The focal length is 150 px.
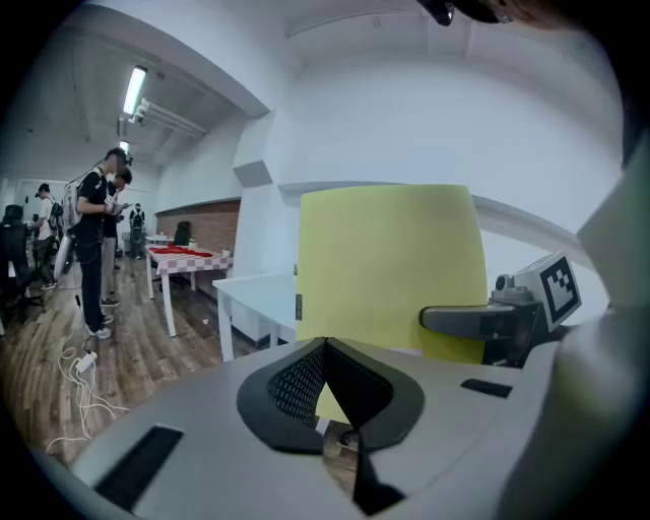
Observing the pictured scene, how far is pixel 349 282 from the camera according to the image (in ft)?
0.588

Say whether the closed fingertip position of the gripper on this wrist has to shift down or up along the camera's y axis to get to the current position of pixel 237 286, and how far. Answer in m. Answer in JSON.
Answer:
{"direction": "down", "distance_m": 0.090}

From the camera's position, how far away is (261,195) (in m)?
1.185

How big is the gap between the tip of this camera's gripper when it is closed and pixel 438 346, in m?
0.129

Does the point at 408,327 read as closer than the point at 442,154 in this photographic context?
Yes

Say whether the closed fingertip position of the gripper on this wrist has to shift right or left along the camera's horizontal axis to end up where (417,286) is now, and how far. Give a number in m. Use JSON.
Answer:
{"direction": "right", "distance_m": 0.093}

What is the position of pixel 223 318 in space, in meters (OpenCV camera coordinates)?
(-0.603, 0.345, 0.783)

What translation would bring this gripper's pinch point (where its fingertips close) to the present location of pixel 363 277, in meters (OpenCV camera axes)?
(0.036, -0.033, 0.065)

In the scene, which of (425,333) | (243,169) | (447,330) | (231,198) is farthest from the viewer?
(231,198)

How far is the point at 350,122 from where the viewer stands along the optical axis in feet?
2.912

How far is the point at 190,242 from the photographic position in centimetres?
176.4

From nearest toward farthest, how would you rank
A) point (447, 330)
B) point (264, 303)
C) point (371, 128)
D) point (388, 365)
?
point (388, 365)
point (447, 330)
point (264, 303)
point (371, 128)

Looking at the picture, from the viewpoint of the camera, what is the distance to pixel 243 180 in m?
1.210

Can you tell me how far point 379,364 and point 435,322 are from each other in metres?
0.107

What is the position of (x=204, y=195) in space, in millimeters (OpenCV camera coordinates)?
(-1660, -895, 1694)

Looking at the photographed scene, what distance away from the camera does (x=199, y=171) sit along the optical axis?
180.9 centimetres

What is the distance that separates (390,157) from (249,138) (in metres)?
1.177

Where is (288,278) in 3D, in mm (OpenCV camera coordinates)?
(-272, 136, 1118)

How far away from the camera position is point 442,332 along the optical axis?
12.4 cm

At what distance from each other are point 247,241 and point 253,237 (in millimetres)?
86

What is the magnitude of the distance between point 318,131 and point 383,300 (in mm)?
1343

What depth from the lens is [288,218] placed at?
4.242ft

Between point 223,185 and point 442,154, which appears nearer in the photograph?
point 442,154

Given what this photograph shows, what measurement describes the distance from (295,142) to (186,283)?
281.1 cm

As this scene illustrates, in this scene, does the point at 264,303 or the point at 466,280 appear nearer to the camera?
the point at 466,280

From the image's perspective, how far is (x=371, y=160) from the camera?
856 mm

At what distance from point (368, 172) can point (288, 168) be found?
631 mm
